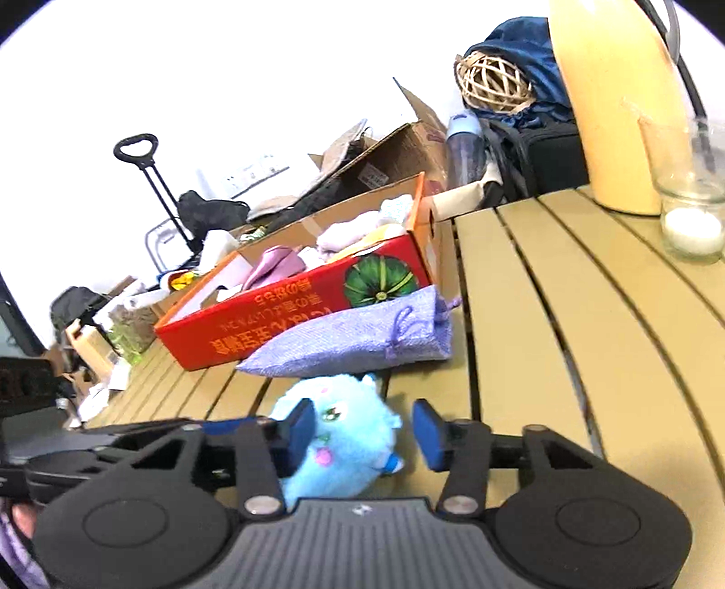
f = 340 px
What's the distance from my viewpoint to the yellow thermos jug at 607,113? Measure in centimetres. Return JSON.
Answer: {"result_cm": 20.2}
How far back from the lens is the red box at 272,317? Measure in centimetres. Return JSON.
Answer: {"result_cm": 29.5}
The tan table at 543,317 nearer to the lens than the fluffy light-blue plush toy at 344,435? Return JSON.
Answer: {"result": false}
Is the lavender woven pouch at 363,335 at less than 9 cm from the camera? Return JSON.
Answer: {"result": false}
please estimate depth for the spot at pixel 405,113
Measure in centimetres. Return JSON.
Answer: {"result_cm": 75.9}
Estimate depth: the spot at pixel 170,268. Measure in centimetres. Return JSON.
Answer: {"result_cm": 128.0}
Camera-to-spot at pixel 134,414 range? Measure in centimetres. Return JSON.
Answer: {"result_cm": 36.4}
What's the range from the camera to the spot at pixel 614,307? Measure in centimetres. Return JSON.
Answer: {"result_cm": 17.8}
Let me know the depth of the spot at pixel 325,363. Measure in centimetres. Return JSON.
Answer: {"result_cm": 20.6}
